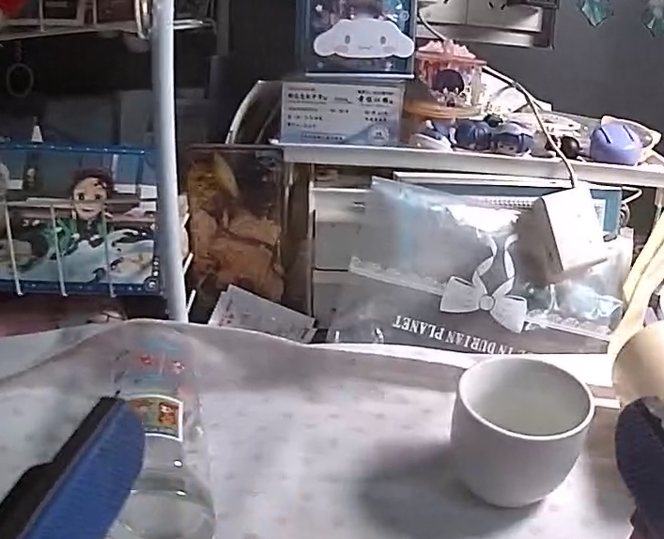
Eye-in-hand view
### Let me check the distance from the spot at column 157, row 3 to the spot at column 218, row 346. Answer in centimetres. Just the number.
22.4

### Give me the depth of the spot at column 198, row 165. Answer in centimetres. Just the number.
42.8

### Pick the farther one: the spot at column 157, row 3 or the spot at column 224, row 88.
spot at column 224, row 88

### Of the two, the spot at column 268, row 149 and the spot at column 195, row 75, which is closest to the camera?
spot at column 268, row 149

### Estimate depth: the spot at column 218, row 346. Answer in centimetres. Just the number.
38.7

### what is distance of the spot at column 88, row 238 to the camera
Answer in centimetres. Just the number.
38.1

